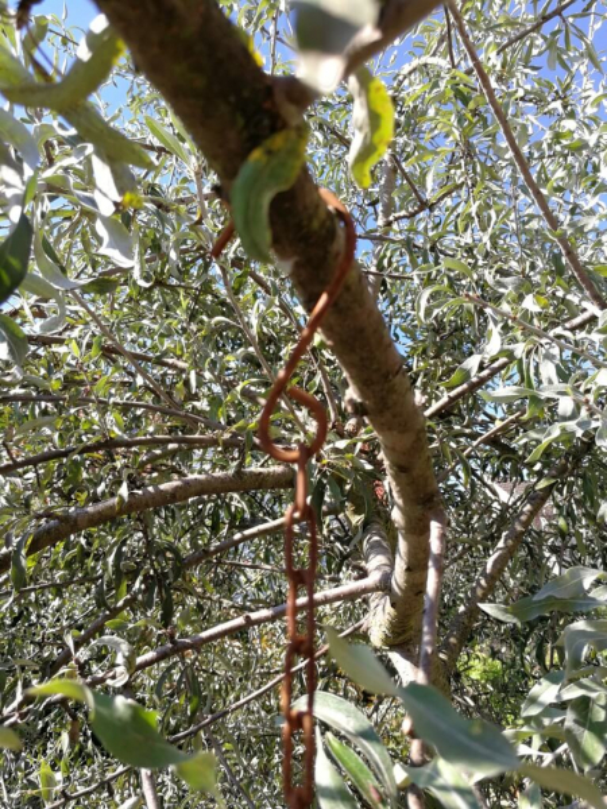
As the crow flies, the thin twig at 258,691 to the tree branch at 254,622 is 91 mm.
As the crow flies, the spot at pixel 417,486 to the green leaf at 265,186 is 239 mm.
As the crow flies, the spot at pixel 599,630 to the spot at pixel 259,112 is 462 mm.
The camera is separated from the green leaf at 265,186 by 476 mm.
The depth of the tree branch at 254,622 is 1109 mm.
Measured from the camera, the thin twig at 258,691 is 1146 mm away.
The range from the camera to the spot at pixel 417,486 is 640 mm.
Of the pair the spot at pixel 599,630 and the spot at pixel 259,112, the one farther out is the spot at pixel 599,630.
